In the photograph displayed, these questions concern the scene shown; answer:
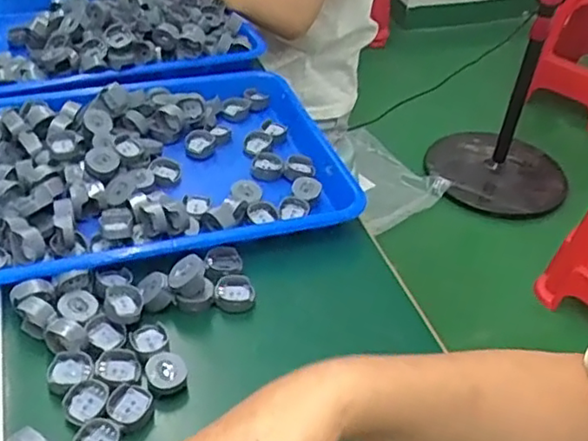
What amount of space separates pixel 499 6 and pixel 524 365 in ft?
7.95

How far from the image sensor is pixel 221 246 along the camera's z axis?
498 millimetres

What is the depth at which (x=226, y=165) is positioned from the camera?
0.58 metres

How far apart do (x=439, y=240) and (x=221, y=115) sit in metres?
1.10

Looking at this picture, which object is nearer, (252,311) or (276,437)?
(276,437)

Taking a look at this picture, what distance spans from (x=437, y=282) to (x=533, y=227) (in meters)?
0.30

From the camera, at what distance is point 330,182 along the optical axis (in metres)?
0.57

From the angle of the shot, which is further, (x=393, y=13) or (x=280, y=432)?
(x=393, y=13)

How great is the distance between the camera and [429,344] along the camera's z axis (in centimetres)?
45.8

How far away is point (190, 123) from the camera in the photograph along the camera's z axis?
60.9 centimetres

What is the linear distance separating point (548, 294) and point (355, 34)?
2.838 ft

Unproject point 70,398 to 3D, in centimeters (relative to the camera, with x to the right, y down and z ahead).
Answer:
(-13.9, 11.1, 39.0)

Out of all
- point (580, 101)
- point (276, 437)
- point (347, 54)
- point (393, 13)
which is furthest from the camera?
point (393, 13)

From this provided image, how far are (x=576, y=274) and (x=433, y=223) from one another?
0.36 meters

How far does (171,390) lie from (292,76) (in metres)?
0.65

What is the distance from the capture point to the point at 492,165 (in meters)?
1.77

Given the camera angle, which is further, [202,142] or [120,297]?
[202,142]

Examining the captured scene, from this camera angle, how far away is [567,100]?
1.96 m

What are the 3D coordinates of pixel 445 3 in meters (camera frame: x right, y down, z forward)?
(0.533, -0.769, 2.272)

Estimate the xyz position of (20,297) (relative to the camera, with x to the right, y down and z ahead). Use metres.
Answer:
(-0.189, 0.053, 0.429)

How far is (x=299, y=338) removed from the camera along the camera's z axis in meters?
0.46

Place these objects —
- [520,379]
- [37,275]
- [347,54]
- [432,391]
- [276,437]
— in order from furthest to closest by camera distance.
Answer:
[347,54], [37,275], [520,379], [432,391], [276,437]

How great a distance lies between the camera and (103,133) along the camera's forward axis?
0.56 m
